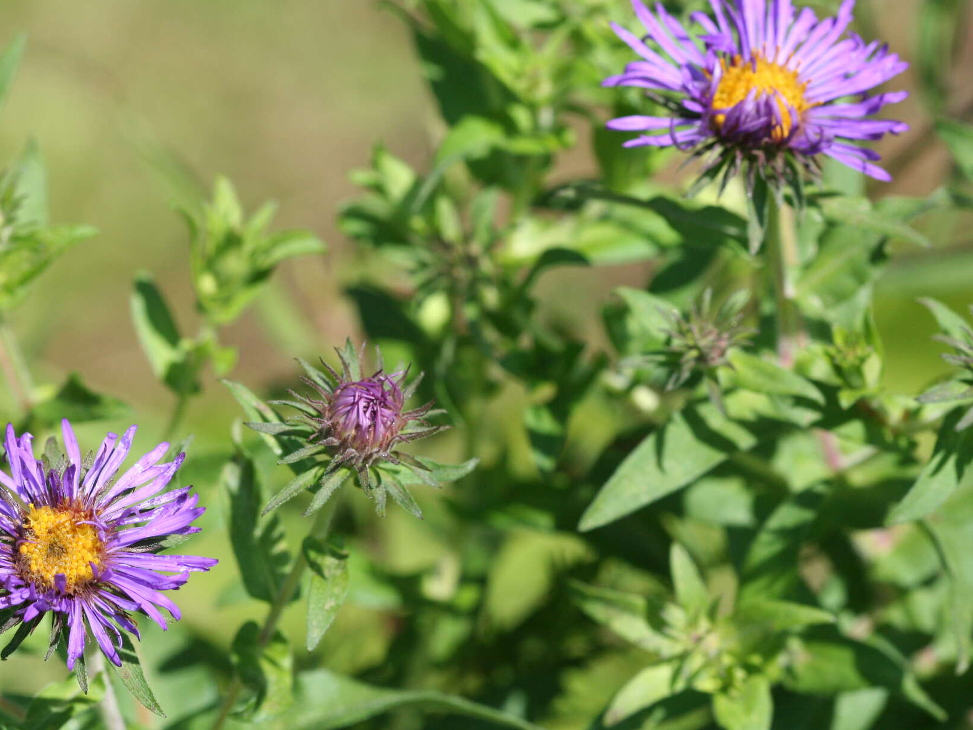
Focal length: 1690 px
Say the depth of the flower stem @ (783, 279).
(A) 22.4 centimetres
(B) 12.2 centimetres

(A)

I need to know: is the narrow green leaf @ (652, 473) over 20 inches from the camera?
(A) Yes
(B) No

(B)

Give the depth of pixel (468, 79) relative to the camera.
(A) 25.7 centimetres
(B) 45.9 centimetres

(A)

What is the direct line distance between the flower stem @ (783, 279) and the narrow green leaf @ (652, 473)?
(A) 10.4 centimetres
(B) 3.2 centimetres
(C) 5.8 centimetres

(B)

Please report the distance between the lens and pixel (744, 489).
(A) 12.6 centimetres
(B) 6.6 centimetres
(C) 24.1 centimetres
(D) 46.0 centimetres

(C)

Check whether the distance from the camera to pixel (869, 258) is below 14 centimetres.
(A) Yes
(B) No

(B)

